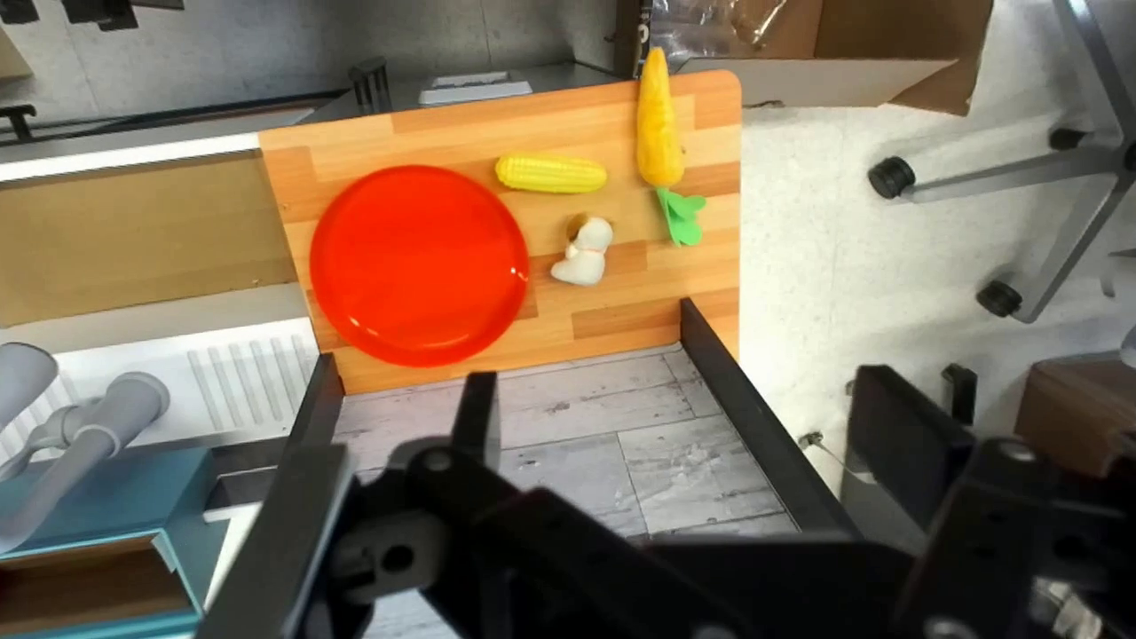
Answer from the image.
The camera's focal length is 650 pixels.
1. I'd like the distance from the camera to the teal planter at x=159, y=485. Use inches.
Looks like 20.9 in.
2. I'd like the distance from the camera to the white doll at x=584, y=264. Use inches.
Looks like 22.1 in.
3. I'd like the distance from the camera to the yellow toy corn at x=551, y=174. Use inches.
Looks like 20.7 in.
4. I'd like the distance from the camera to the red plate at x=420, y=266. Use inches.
Looks like 22.5 in.
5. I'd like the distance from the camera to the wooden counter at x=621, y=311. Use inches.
Looks like 24.1 in.
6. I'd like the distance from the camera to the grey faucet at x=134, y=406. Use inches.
Looks like 22.4 in.
